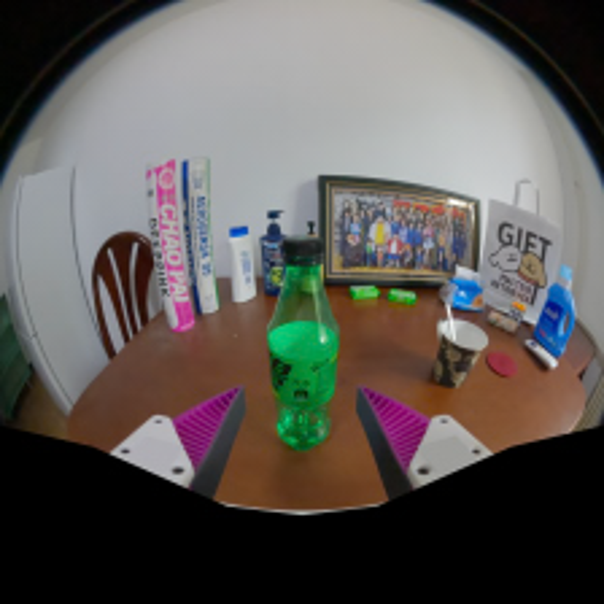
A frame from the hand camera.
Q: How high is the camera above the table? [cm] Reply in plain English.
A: The lens's height over the table is 27.7 centimetres.
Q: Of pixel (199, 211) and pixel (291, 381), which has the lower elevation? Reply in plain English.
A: Of pixel (199, 211) and pixel (291, 381), pixel (291, 381) is lower.
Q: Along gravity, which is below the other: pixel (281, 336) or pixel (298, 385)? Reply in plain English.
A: Of pixel (281, 336) and pixel (298, 385), pixel (298, 385) is lower.
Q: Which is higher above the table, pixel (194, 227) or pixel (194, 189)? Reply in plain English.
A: The one that's higher is pixel (194, 189).
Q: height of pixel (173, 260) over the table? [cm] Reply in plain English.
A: Pixel (173, 260) is 17.2 centimetres above the table.
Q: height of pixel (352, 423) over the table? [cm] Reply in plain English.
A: Pixel (352, 423) is 0.0 centimetres above the table.
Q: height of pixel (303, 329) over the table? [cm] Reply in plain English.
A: Pixel (303, 329) is 18.1 centimetres above the table.
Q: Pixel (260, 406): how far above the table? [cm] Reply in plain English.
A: Relative to the table, the height of pixel (260, 406) is 0.0 centimetres.
